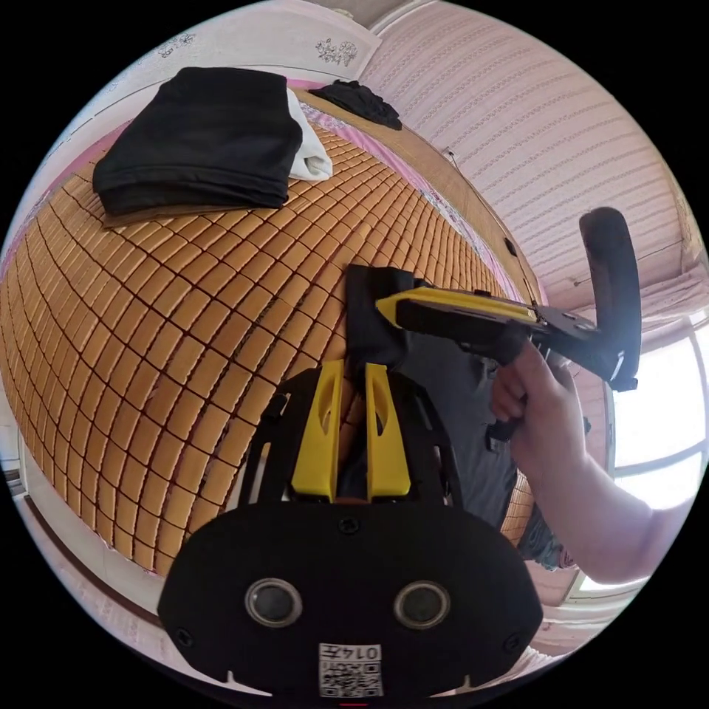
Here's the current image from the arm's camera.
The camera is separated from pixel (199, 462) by 12.0 centimeters.
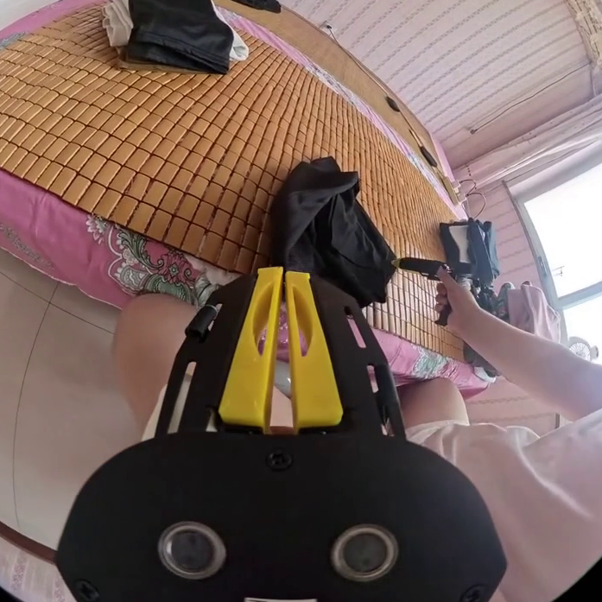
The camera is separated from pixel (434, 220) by 80.7 centimeters.
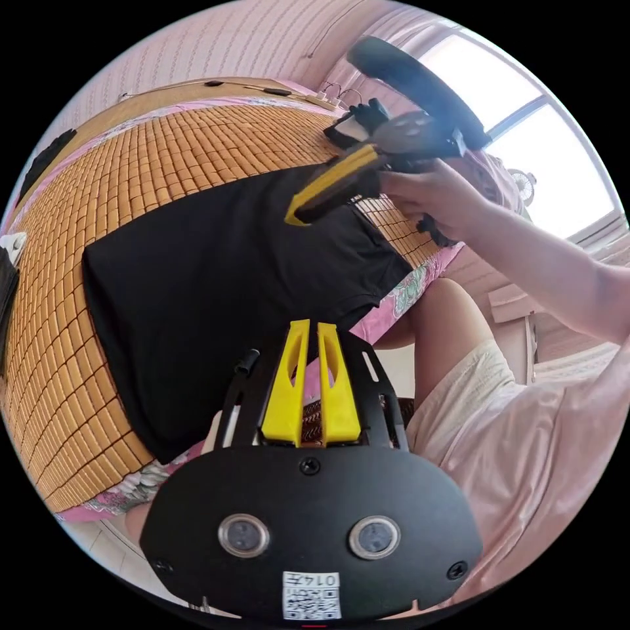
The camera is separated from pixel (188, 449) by 13.1 centimeters.
